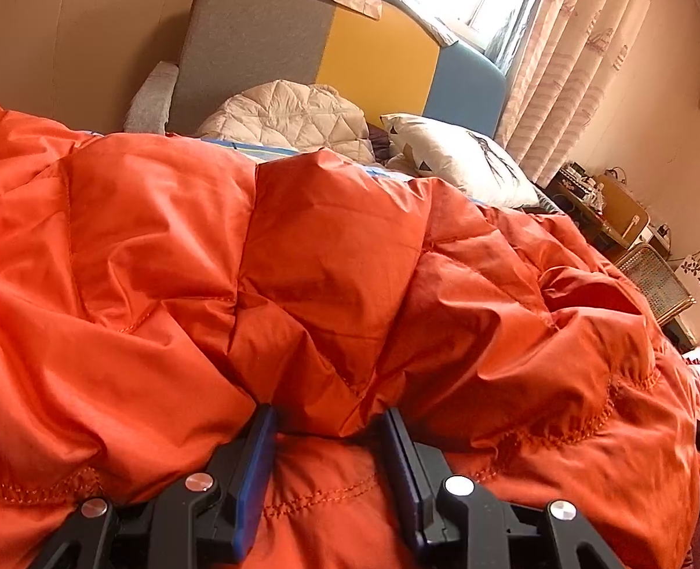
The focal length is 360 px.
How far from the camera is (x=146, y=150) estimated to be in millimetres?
104

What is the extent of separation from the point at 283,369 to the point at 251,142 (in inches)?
24.40

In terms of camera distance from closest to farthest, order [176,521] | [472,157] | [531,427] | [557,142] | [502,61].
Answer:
[176,521] < [531,427] < [472,157] < [502,61] < [557,142]

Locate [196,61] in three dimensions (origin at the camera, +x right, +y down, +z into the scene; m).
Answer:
(-0.365, -0.581, 0.715)

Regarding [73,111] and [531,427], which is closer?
[531,427]

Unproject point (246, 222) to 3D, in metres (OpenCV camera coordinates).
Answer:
(-0.035, -0.022, 0.118)

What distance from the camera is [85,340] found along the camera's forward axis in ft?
0.229

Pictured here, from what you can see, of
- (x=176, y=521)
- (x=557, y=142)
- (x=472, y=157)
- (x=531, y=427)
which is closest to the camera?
(x=176, y=521)

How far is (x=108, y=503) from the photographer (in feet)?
0.174

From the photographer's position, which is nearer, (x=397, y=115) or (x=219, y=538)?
(x=219, y=538)

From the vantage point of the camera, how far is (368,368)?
0.348 feet

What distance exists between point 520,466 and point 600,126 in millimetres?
2373

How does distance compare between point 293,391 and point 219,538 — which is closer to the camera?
point 219,538

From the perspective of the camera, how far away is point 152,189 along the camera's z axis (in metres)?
0.097

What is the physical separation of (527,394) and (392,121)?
2.818 feet

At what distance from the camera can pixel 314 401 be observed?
10.1 centimetres

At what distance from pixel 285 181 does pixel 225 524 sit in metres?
0.107

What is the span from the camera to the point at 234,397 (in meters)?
0.093

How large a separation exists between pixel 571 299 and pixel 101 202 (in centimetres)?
17.9

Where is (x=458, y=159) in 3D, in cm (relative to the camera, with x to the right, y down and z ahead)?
(25.8, -30.3, 78.9)

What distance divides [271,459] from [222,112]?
695 millimetres

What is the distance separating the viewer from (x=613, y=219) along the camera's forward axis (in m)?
1.715

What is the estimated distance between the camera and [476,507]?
61 millimetres
